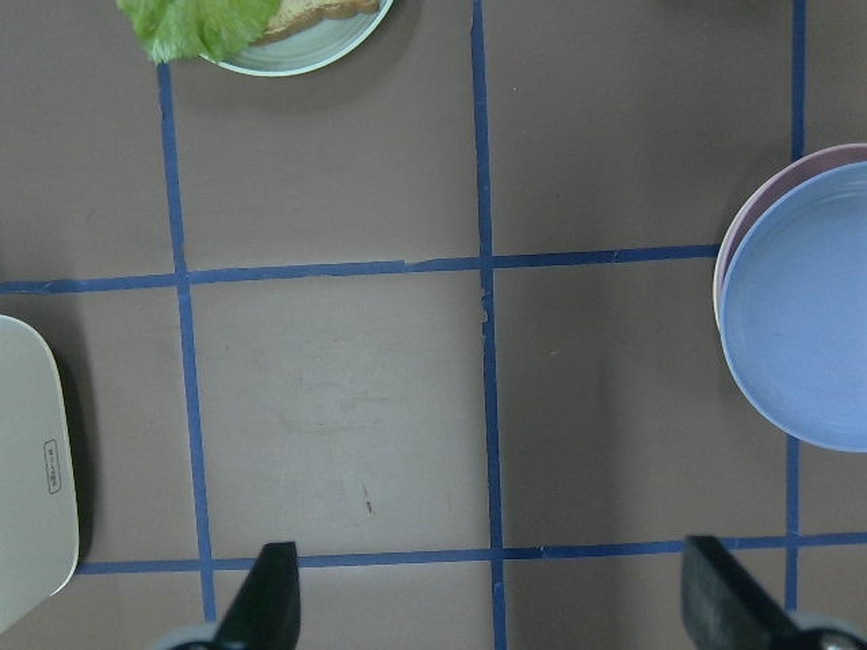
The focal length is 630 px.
(1) depth from camera for the blue plate at (793, 304)
Answer in cm. Answer in a sentence.
Solution: Measured from the camera, the blue plate at (793, 304) is 48.5 cm away.
(2) what's the side-to-side gap from the fingers to the blue plate at (793, 304)
Answer in cm. Answer in a sentence.
Solution: The sideways correction needed to align the end effector with the blue plate at (793, 304) is 26.3 cm right.
(3) Tell me whether the blue plate at (793, 304) is above or below the gripper axis in the wrist view, and how far. Answer in cm. Answer in a sentence.
Solution: In the end effector frame, the vertical misalignment between the approach axis and the blue plate at (793, 304) is 4.1 cm up.
